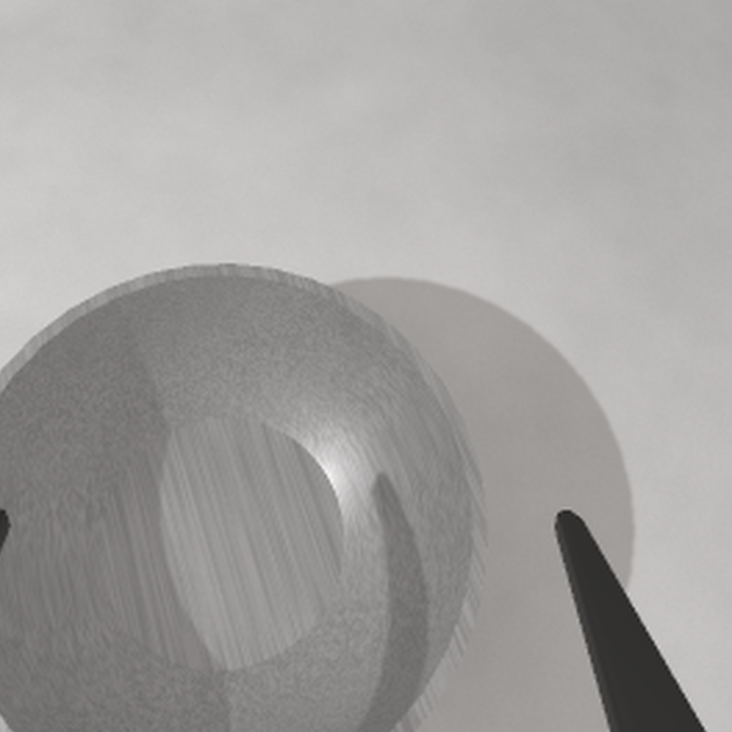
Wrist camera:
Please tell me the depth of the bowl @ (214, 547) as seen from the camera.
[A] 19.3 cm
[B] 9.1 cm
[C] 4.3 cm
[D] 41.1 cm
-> A
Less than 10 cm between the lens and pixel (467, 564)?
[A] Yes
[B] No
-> B
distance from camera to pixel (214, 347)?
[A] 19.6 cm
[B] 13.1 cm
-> A
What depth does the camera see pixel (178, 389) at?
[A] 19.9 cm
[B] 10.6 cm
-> A
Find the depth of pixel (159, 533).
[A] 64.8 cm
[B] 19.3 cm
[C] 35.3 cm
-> B
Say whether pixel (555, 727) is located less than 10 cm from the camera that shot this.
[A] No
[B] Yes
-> A
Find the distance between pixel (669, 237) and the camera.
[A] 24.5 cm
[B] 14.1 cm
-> A
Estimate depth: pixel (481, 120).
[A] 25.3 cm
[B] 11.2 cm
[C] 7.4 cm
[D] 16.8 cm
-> A
